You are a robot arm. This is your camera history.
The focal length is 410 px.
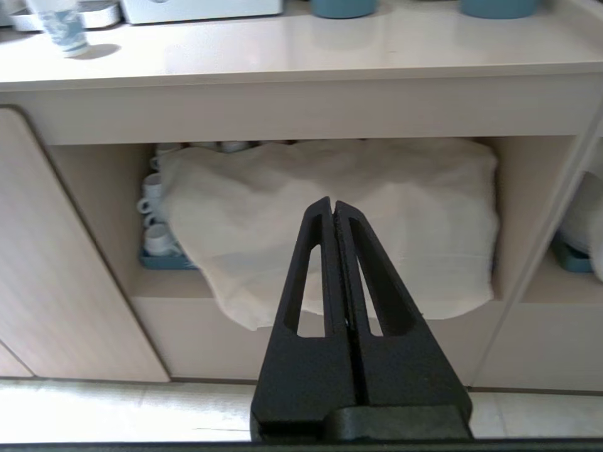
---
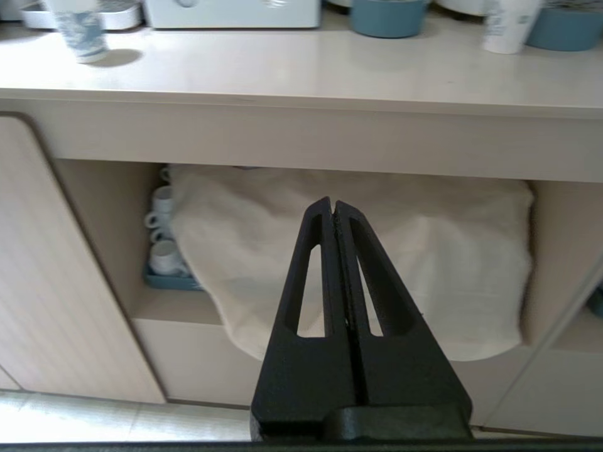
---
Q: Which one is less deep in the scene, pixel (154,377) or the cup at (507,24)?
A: I'd say the cup at (507,24).
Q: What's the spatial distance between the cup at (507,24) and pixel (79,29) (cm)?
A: Looks like 57.3cm.
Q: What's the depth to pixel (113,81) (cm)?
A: Looks like 51.7cm.
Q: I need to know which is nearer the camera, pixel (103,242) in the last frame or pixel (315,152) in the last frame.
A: Pixel (315,152) in the last frame is the nearer one.
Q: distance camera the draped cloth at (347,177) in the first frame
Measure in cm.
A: Close to 83.6cm.
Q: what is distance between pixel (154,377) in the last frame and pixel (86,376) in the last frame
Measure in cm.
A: Straight line: 18.1cm.
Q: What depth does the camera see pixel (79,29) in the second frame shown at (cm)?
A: Roughly 53.1cm from the viewpoint.
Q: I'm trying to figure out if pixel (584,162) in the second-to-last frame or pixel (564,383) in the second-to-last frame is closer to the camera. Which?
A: Pixel (584,162) in the second-to-last frame is closest.
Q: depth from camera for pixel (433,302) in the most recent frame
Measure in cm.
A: 77.2cm or so.
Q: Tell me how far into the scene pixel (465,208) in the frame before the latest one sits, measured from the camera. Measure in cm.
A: I'd estimate 81.5cm.
